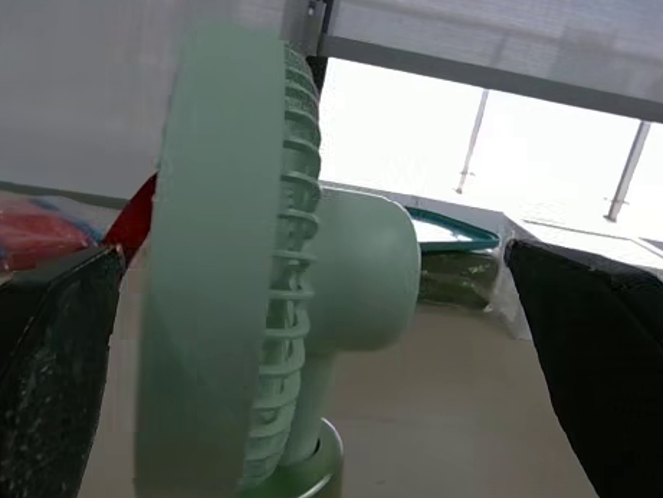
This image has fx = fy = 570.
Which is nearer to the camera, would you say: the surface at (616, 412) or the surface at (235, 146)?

the surface at (616, 412)

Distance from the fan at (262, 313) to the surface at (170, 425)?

0.024 m

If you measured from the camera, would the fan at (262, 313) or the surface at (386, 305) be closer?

the fan at (262, 313)

